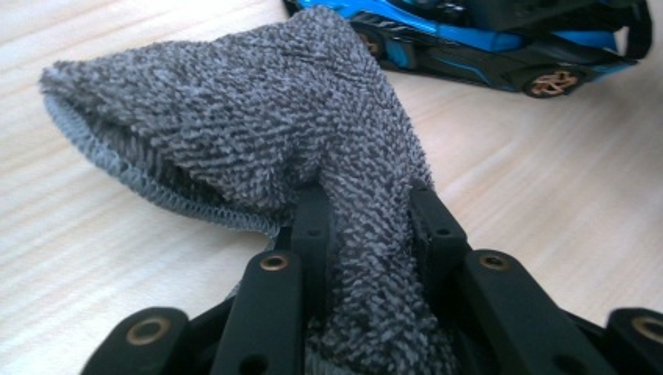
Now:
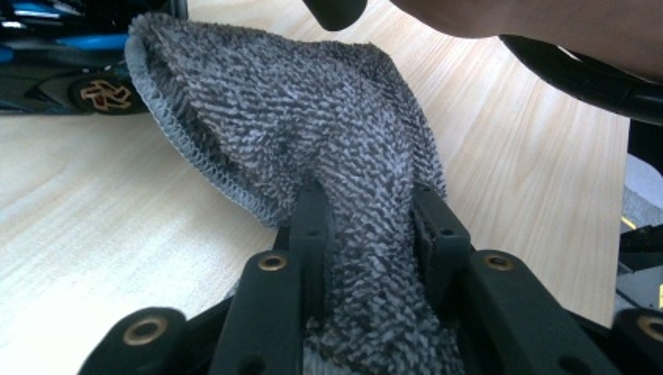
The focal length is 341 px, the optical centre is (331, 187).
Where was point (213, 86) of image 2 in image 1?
moved
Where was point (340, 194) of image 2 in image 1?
moved
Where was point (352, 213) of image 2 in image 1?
moved
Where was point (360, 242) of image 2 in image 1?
moved
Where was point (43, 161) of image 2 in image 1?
[494, 130]
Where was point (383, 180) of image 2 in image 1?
moved
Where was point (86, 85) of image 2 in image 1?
[551, 73]
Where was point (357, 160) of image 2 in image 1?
moved
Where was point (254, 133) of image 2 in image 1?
moved
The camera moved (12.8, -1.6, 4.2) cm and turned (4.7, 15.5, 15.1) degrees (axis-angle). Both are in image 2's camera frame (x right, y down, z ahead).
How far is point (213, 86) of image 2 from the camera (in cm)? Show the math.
Same point in image 1: it moved, so can't triangulate
Depth by eye ≈ 8.3 cm
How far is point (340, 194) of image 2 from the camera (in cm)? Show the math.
Same point in image 1: it moved, so can't triangulate
Depth by eye ≈ 8.0 cm
